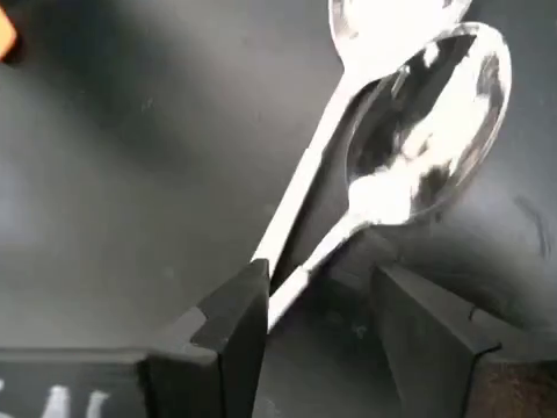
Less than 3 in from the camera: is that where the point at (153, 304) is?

no

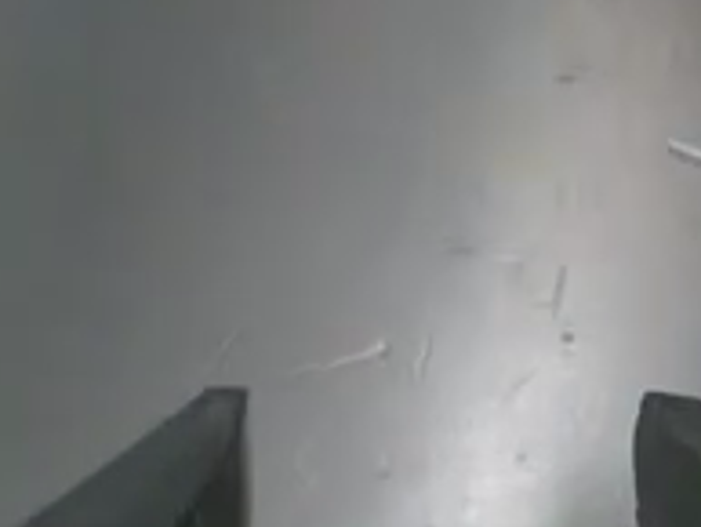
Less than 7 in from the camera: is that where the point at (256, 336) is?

no

